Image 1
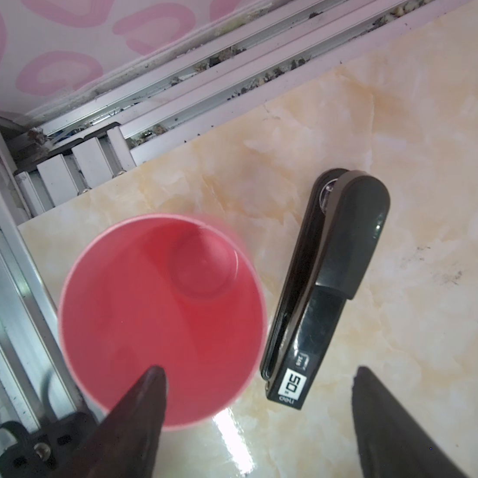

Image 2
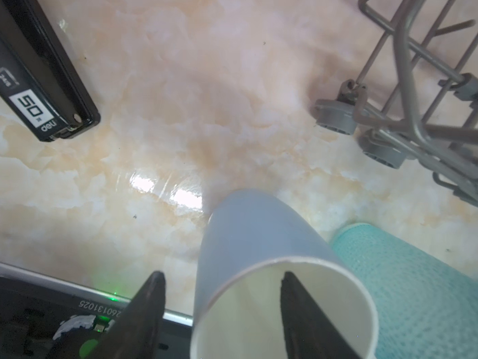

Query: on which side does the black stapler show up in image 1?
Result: right
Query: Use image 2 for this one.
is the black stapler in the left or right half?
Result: left
